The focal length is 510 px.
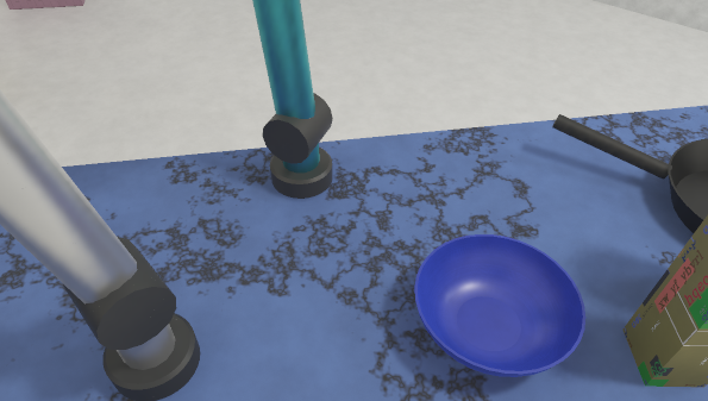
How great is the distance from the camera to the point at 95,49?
237.9 centimetres

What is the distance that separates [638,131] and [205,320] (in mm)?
750

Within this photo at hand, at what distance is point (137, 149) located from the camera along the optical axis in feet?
6.14

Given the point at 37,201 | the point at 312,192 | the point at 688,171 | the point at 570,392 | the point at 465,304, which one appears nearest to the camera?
the point at 37,201

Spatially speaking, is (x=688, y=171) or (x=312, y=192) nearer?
(x=312, y=192)

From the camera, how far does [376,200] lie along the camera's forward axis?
2.412 ft

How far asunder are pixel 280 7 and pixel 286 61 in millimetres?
62

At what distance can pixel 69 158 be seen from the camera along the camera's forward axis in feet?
5.99

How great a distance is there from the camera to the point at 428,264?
59.1cm

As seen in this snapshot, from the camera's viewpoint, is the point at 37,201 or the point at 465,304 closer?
the point at 37,201

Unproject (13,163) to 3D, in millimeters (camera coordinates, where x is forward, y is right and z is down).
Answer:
(313, -205, -22)

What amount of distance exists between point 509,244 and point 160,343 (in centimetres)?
40.3

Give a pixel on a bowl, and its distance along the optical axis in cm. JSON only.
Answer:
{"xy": [499, 305], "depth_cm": 60.4}

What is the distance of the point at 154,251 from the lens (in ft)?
2.17

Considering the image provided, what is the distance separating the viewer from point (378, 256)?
2.167 ft

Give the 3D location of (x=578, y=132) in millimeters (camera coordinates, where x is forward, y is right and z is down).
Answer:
(755, 328, -98)

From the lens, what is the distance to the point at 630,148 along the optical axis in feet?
2.44

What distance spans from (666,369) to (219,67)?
2132 millimetres
